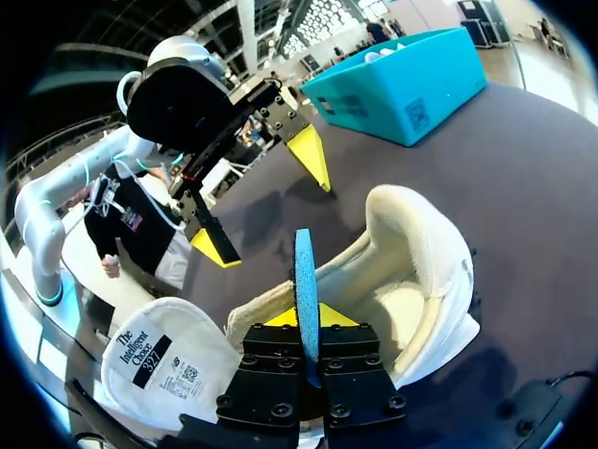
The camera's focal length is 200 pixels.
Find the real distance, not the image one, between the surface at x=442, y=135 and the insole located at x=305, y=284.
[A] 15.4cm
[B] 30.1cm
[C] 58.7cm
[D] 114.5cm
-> B
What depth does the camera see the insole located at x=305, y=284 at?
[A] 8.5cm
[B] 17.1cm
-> A
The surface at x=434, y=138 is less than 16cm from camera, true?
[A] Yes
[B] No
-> B
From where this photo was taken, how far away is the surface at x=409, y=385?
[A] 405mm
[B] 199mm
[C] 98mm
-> C
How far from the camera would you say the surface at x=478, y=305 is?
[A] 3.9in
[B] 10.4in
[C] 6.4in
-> A
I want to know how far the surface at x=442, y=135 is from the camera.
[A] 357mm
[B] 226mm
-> B
